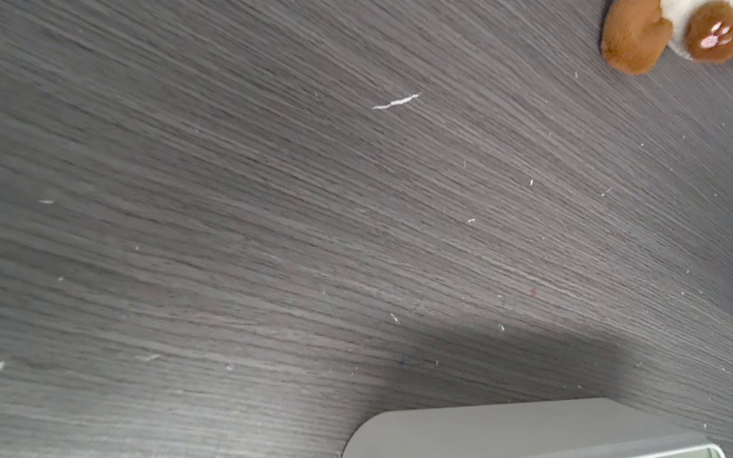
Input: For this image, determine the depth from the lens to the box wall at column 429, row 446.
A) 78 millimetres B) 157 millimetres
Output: B
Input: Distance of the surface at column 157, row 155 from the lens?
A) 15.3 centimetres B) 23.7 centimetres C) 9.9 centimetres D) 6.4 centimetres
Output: A
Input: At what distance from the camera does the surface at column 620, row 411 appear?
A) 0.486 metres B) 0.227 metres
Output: B
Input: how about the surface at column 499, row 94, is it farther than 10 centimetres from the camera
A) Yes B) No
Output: A
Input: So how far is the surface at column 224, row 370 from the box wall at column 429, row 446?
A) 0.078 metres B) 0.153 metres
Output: A
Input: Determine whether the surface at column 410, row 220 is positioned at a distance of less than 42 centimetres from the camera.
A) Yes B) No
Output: A
